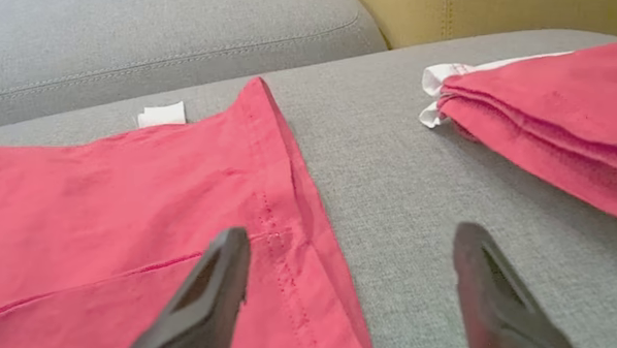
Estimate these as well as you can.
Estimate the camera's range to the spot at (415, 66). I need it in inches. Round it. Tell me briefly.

14 inches, roughly.

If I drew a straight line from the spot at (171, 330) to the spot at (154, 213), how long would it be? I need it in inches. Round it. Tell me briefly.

Straight line: 6 inches.

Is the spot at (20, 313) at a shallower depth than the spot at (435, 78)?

yes

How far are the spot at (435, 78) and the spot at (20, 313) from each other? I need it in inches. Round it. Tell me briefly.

Roughly 8 inches.

